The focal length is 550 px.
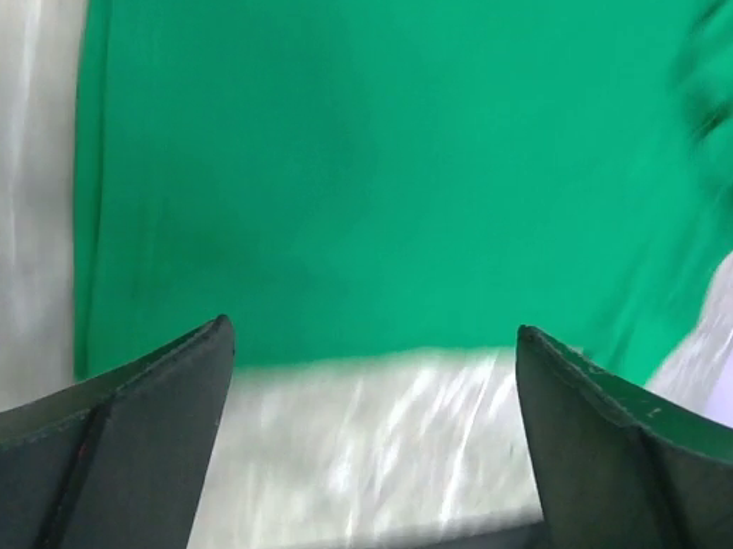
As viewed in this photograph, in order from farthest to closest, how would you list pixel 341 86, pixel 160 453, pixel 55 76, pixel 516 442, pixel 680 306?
pixel 680 306 > pixel 516 442 > pixel 341 86 > pixel 55 76 > pixel 160 453

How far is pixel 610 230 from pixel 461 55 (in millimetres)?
210

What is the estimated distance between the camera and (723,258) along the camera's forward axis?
54.7cm

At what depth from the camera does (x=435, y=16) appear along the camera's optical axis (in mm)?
248

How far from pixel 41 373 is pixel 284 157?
0.393 feet

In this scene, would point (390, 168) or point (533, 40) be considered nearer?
point (390, 168)

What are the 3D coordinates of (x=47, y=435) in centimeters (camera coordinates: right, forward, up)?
(-4.2, 7.5, -2.1)

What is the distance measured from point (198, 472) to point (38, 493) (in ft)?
0.189

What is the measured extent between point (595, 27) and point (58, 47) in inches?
11.04

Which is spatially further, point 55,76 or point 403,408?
point 403,408

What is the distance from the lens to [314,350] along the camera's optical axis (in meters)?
0.273

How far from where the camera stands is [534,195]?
0.336 m

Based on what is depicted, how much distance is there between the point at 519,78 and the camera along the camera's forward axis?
293 millimetres

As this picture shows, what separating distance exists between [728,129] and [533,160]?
0.802 feet

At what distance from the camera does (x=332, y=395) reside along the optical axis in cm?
29.0

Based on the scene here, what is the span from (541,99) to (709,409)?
2.095 feet

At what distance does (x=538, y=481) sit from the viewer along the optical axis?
12.3cm

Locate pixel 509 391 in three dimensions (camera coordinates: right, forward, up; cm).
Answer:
(10.3, 39.4, -8.4)

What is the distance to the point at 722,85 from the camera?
411mm

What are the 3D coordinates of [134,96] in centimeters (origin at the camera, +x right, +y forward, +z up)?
(-7.7, 18.7, 6.0)

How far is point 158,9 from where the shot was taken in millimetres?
182

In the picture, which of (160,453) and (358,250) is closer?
(160,453)

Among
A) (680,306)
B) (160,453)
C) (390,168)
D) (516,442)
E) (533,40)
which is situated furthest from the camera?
(680,306)
